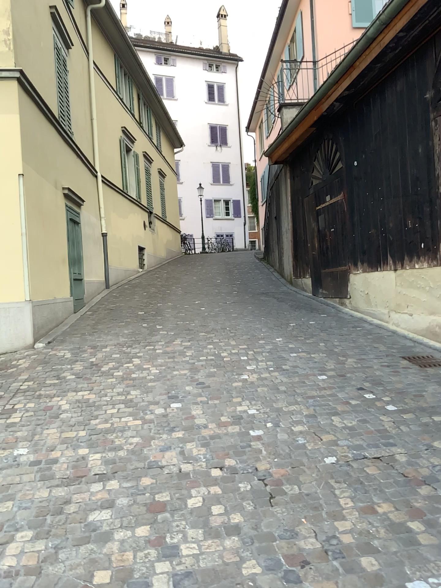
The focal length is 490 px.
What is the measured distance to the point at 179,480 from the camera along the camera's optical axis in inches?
115

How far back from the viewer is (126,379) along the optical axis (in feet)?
16.3

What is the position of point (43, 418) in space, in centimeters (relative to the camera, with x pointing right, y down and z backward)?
(-144, 102, -397)

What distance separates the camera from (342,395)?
432 centimetres

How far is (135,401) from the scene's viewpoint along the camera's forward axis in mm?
4316

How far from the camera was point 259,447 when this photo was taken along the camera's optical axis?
3346mm

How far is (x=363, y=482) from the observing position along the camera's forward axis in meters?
2.84

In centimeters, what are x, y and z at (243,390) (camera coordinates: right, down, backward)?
(21, 92, -457)

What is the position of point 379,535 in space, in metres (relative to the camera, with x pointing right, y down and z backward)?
(0.76, 1.17, -2.35)

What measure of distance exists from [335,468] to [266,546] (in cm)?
89

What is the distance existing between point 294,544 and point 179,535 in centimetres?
56

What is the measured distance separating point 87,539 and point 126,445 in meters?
1.05

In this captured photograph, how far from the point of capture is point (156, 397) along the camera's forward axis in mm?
4434

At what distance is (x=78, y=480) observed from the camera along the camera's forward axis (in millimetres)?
2967

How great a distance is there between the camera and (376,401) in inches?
162
